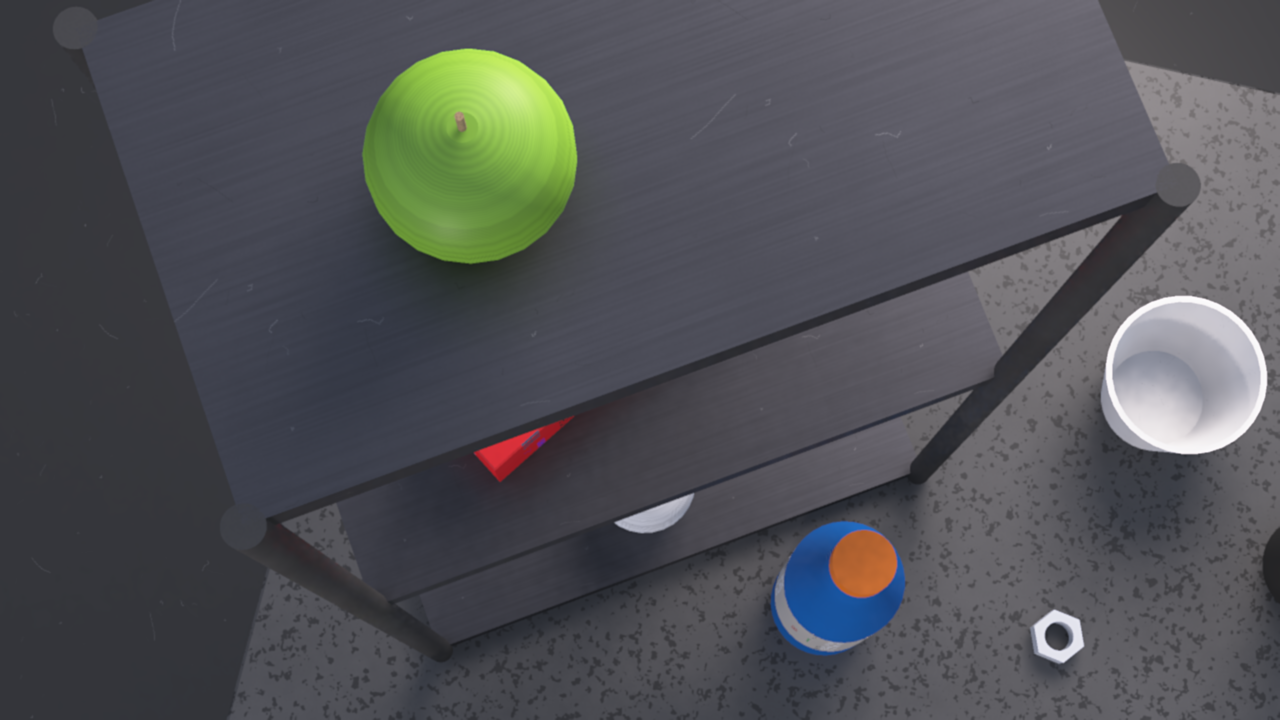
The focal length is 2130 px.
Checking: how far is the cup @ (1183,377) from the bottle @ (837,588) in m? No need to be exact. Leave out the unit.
0.3
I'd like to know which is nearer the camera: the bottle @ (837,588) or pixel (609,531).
bottle @ (837,588)
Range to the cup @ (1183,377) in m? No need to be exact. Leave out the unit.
1.2
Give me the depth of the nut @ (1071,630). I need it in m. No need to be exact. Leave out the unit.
1.2
